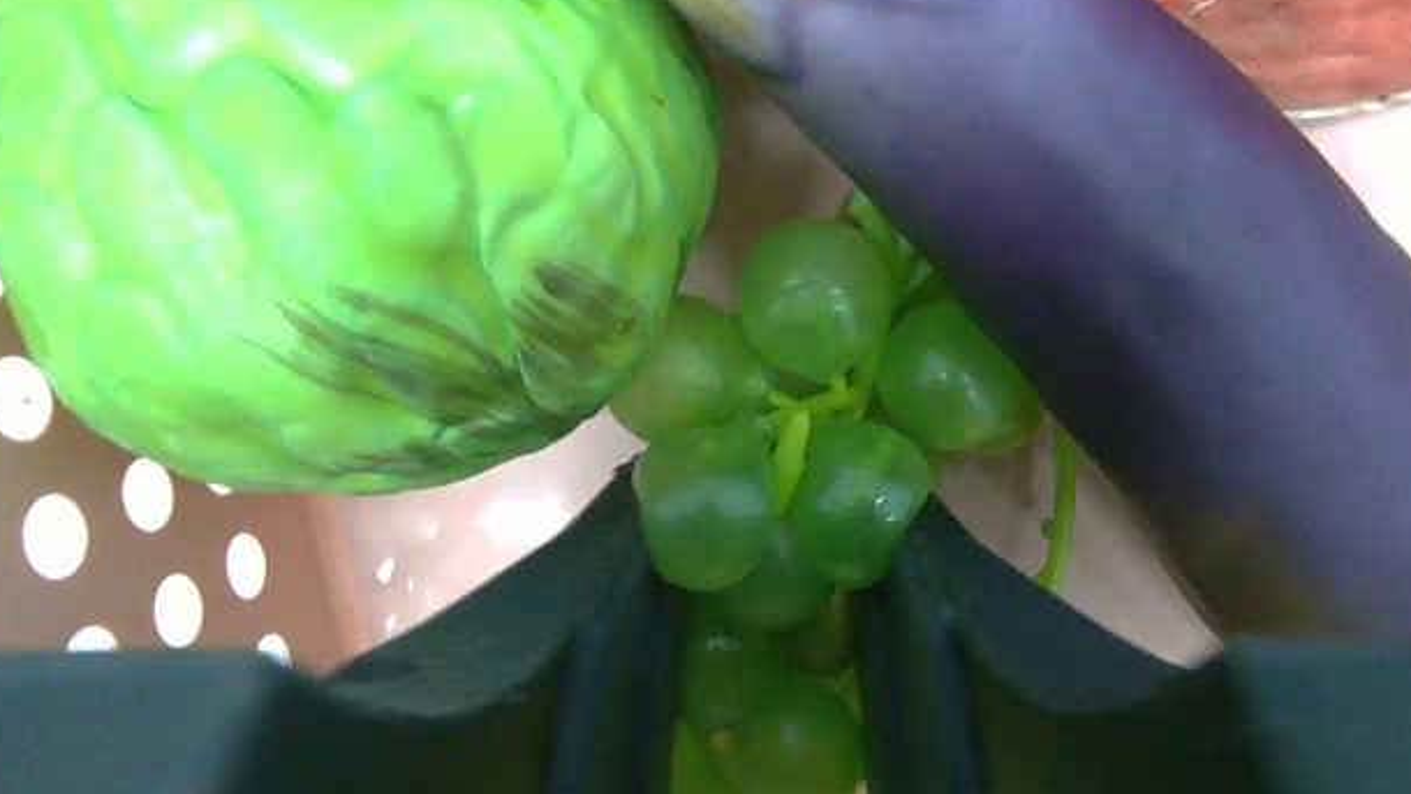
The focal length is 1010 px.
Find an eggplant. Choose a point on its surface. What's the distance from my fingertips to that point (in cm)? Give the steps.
Where the fingertips would meet: pixel (770, 476), depth: about 14.9 cm
Eggplant: pixel (1127, 214), depth: about 9.4 cm
Ahead = object depth - fingertip depth = 9.4 - 14.9 = -5.5 cm
Right of the fingertips: about 3.5 cm
Down from the fingertips: about -3.1 cm
Straight-line distance = sqrt(ahead^2 + right^2 + down^2) = sqrt((-5.5)^2 + 3.5^2 + (-3.1)^2) = 7.2 cm
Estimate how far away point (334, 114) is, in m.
0.080
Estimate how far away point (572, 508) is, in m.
0.158
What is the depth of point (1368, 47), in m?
0.119
